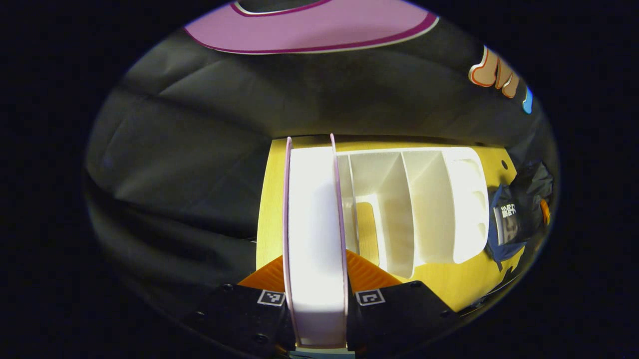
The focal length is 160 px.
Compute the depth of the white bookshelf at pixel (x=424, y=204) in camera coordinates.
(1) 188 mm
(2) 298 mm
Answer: (2) 298 mm
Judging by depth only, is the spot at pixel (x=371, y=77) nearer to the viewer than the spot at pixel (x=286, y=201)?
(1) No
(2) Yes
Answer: (1) No
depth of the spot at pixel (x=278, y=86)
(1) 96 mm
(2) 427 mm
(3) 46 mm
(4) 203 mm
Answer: (4) 203 mm
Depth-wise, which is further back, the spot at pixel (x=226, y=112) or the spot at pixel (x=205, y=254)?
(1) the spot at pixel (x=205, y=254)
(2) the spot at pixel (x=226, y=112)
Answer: (1) the spot at pixel (x=205, y=254)
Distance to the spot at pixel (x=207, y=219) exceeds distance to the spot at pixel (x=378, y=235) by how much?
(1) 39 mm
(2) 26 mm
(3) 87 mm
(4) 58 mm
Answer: (3) 87 mm
